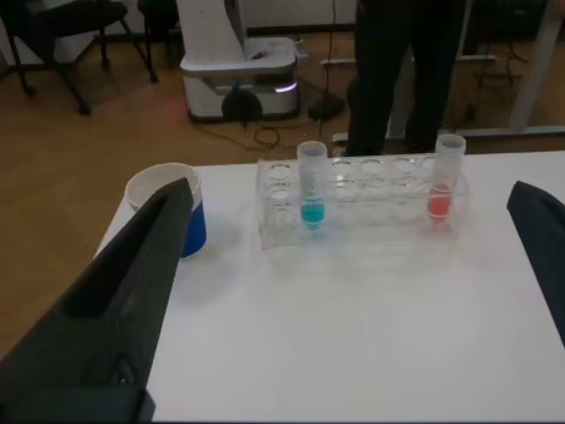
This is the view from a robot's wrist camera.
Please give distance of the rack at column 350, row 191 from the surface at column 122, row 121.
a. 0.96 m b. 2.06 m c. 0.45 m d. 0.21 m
b
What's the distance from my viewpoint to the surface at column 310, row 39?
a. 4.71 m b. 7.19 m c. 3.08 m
c
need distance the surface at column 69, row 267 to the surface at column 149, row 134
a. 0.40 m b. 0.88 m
b
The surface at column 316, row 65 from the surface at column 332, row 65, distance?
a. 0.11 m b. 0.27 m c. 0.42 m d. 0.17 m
a
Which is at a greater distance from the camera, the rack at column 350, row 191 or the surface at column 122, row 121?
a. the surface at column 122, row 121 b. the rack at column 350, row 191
a
